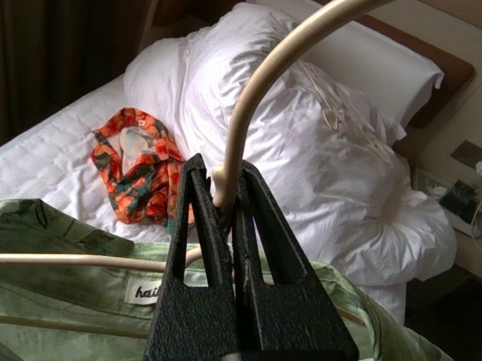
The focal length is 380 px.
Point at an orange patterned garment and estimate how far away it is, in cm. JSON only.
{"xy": [137, 170], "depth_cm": 98.0}
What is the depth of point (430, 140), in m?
1.591
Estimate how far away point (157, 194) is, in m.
0.961
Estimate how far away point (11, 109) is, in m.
1.773
